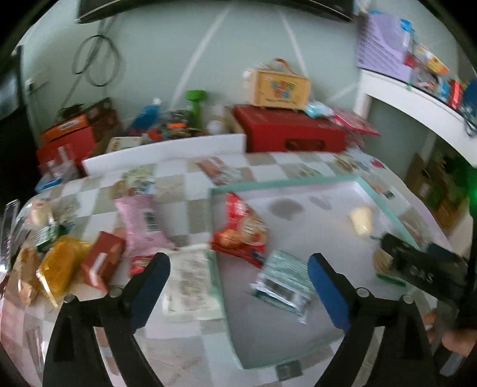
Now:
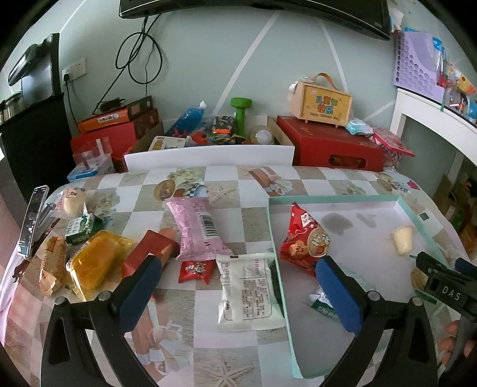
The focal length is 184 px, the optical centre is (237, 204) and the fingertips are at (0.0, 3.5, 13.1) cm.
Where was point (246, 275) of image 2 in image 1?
[185, 266]
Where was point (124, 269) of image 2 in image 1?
[83, 270]
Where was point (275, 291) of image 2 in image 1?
[212, 282]
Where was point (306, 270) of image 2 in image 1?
[245, 259]
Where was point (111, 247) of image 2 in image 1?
[71, 251]
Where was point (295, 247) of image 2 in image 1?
[225, 236]
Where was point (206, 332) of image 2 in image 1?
[155, 323]
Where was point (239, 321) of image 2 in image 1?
[182, 312]
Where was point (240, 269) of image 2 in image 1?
[180, 261]
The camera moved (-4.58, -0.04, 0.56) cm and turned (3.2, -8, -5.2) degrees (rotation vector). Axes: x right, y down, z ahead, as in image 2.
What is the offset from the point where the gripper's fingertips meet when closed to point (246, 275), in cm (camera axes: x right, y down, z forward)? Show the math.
Same point in image 1: (185, 266)
Lens distortion: too large to triangulate
Estimated depth ≈ 17.8 cm
Right of the camera ≈ 1.0 cm
Down from the camera ≈ 7.2 cm
Offset = (right, down, depth) − fingertips = (1.0, 7.2, 17.8) − (0.0, 3.5, 13.1) = (1.0, 3.7, 4.7) cm
Between the fingers? no
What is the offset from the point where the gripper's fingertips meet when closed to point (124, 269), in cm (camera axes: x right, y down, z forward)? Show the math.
Same point in image 1: (83, 270)
Lens distortion: too large to triangulate
Estimated depth ≈ 17.5 cm
Right of the camera ≈ -13.2 cm
Down from the camera ≈ 7.6 cm
Offset = (right, down, depth) − fingertips = (-13.2, 7.6, 17.5) − (0.0, 3.5, 13.1) = (-13.2, 4.1, 4.4) cm
Between the fingers? no
